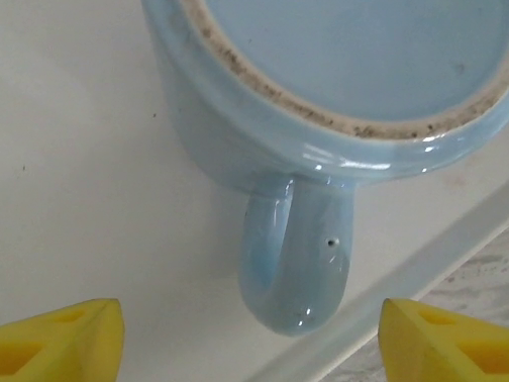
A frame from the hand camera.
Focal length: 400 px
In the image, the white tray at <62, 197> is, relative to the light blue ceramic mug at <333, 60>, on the left.
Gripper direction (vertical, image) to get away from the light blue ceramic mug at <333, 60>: down.
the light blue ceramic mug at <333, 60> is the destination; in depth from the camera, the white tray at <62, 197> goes closer
